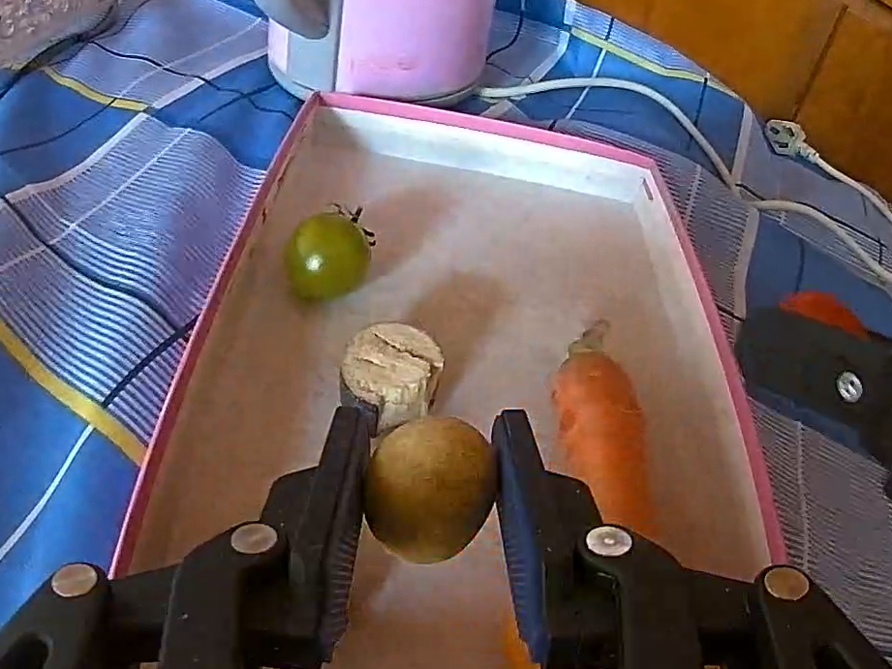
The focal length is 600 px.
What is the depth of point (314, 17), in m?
0.28
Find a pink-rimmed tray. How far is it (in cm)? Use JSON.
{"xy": [691, 275], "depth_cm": 24.0}
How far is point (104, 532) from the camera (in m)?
0.14
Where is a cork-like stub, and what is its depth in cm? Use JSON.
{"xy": [394, 377], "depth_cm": 18.0}
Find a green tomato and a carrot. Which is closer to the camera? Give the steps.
Green tomato: pixel (326, 257), depth ≈ 21.1 cm
Carrot: pixel (602, 435), depth ≈ 17.4 cm
Compare the depths: 17.4 < 21.1
Closer: carrot
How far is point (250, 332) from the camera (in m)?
0.20
